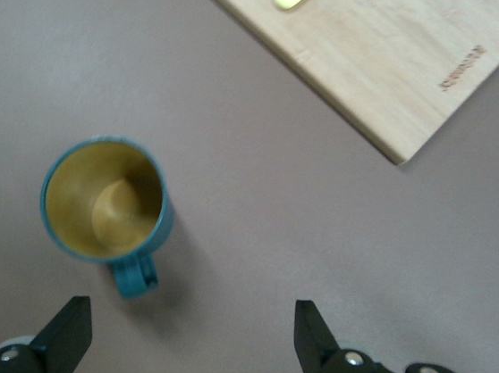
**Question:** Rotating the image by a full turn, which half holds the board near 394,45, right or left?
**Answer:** right

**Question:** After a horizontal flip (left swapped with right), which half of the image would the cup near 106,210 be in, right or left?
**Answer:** right

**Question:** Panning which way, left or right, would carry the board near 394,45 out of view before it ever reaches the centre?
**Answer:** left

